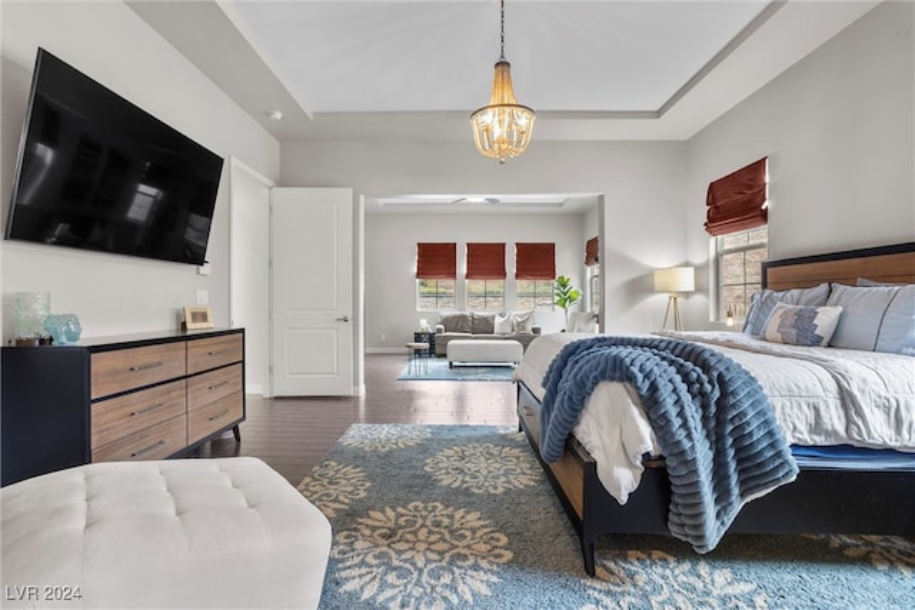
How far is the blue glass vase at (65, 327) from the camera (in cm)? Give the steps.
Opposite edges: (44, 328), (82, 328)
True size ≈ 17.5 cm
Size in pixels = 82 - 44 = 38 px
Focal length ≈ 430 px
Depth = focal length * true size / size in pixels = 430 * 17.5 / 38 = 198.0 cm
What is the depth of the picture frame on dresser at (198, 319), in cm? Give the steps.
Opposite edges: (183, 318), (212, 318)
True size ≈ 21.2 cm
Size in pixels = 212 - 183 = 29 px
Depth = focal length * true size / size in pixels = 430 * 21.2 / 29 = 314.3 cm
